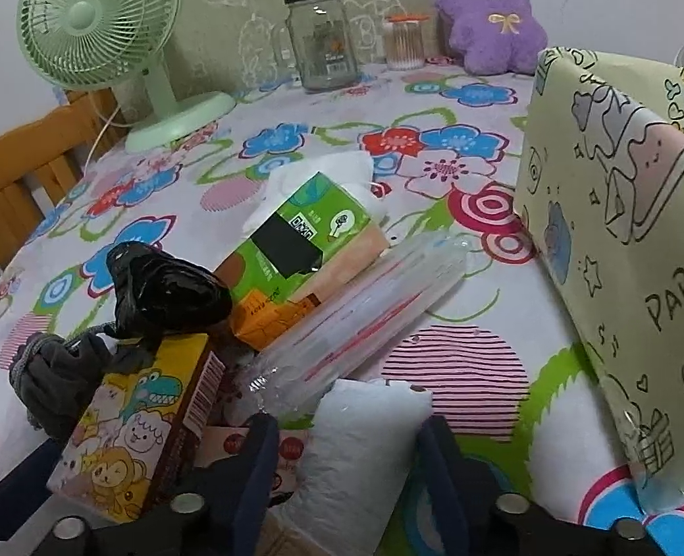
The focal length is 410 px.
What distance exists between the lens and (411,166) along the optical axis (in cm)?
27.7

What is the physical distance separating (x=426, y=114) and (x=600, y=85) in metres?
0.279

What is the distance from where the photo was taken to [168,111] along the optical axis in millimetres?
504

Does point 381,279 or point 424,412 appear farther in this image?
point 381,279

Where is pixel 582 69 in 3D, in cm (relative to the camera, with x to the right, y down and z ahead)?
(8.0, -7.4, 10.7)

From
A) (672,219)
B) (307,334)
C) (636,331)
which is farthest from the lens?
(307,334)

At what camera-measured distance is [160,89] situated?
48.7cm

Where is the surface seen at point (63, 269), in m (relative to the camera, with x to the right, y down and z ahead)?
(-0.238, -0.014, 0.289)

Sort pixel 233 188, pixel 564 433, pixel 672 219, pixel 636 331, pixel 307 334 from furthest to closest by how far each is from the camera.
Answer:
pixel 233 188 → pixel 307 334 → pixel 564 433 → pixel 636 331 → pixel 672 219

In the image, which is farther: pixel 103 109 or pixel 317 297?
pixel 103 109

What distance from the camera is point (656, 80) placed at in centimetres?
13.0

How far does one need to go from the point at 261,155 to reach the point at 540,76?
267 millimetres

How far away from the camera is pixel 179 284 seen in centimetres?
13.6

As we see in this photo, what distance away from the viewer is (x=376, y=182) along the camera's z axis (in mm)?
269

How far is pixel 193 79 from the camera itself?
1.932 ft

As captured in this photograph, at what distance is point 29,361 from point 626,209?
24.7 cm

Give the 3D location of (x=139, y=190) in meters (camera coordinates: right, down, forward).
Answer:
(-0.204, -0.094, 0.371)

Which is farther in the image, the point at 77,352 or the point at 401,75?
the point at 401,75

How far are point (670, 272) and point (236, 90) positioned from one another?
66.9 centimetres

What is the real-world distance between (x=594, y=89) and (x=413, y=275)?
0.098m

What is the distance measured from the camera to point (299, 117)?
16.32 inches

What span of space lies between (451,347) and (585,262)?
6.3 cm

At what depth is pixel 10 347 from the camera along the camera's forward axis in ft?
0.742
